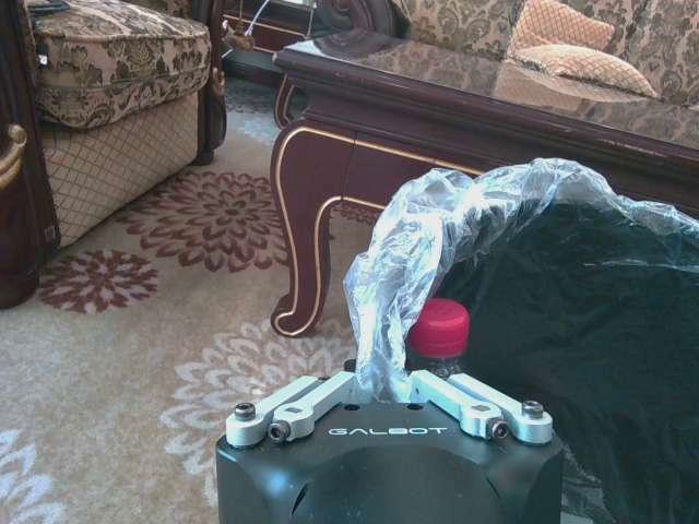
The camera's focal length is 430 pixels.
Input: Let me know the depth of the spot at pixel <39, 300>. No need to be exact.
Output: around 80 cm
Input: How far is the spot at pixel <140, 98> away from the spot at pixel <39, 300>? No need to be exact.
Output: around 45 cm
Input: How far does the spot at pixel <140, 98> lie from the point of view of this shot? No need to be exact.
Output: around 89 cm
